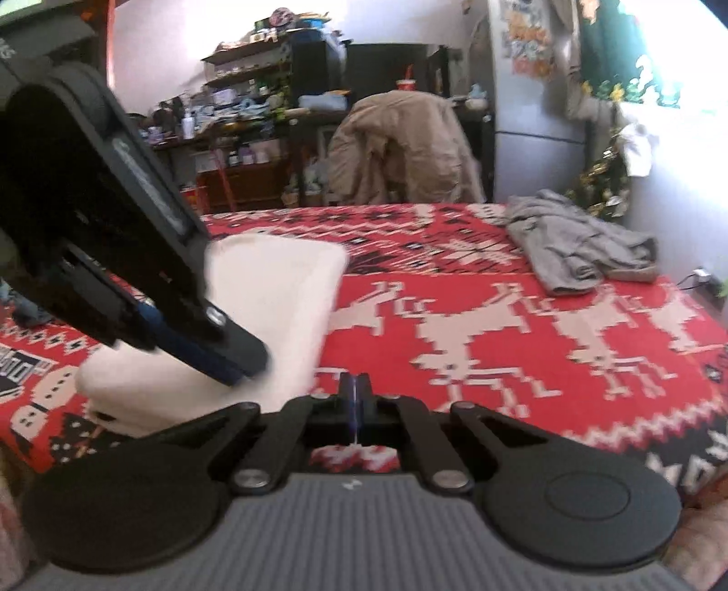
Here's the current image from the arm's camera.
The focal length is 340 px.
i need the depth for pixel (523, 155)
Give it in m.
1.343m.
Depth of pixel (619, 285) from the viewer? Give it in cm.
27.4cm.
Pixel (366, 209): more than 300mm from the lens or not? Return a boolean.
True
